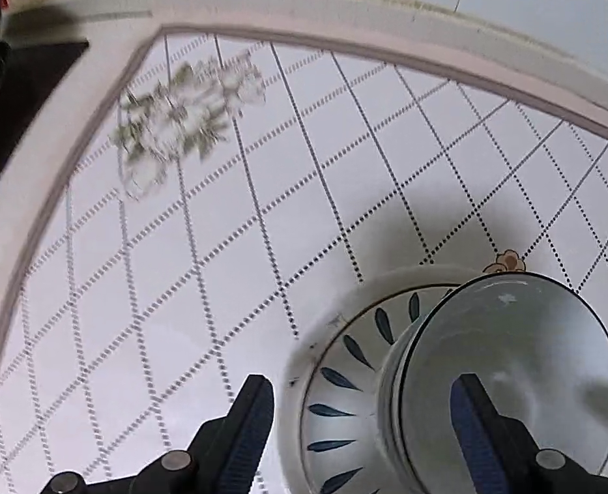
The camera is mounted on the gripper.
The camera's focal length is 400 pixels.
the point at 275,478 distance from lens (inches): 10.2
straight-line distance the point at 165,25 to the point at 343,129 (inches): 12.3
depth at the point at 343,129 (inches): 15.0
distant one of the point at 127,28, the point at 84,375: point at 127,28
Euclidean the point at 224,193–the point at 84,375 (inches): 8.0
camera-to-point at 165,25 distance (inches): 18.3
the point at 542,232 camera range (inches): 13.0
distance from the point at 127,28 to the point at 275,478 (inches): 22.8
